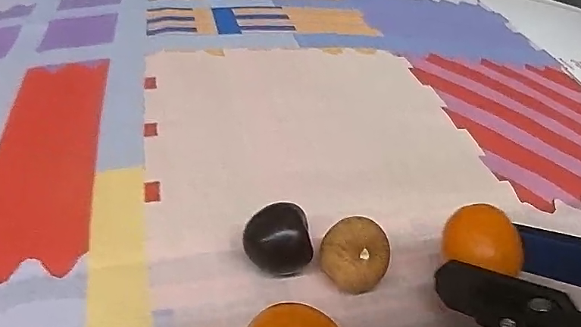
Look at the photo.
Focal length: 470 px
How much jaw opening does the brown kiwi located at (353, 253) require? Measure in mm. Answer: 27 millimeters
For this image, determine the depth of the brown kiwi located at (353, 253). Measure in mm. Answer: 168 millimeters
